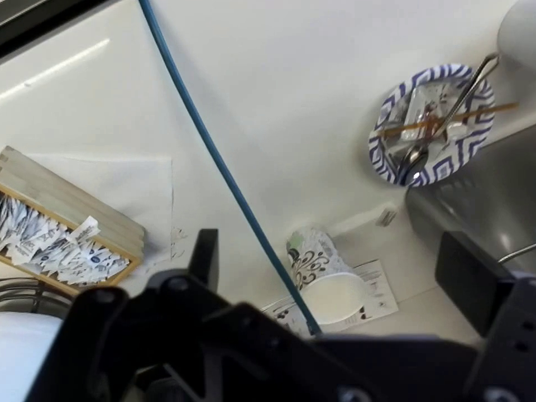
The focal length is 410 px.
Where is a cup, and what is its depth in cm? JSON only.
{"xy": [328, 282], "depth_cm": 47.0}
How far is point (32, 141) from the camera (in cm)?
42.8
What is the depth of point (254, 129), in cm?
46.6
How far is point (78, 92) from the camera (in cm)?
40.8
